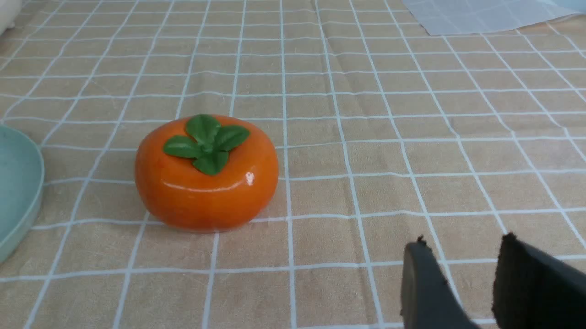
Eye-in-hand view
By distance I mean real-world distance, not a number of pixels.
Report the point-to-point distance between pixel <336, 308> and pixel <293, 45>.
32.6 cm
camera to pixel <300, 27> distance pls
50.8 cm
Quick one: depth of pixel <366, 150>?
33.6 cm
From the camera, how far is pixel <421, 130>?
35.6 cm
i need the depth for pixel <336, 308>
23.3 cm
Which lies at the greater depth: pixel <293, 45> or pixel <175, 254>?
pixel <293, 45>
